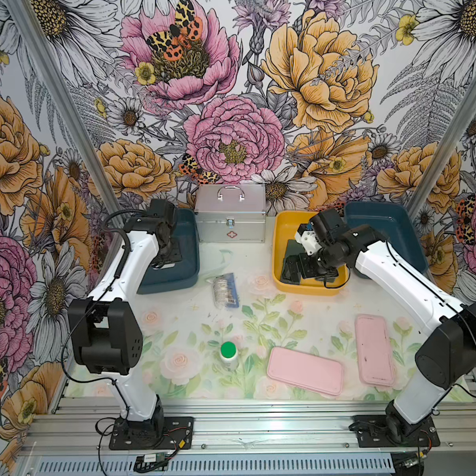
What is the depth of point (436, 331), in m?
0.449
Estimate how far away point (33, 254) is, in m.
0.779
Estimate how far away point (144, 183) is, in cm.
114.3
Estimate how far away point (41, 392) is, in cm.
81.2
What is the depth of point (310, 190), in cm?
117.6
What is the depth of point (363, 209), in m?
1.202
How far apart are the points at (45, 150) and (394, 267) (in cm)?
92.2
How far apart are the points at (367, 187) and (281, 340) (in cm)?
67.3
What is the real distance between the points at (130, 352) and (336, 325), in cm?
65.5
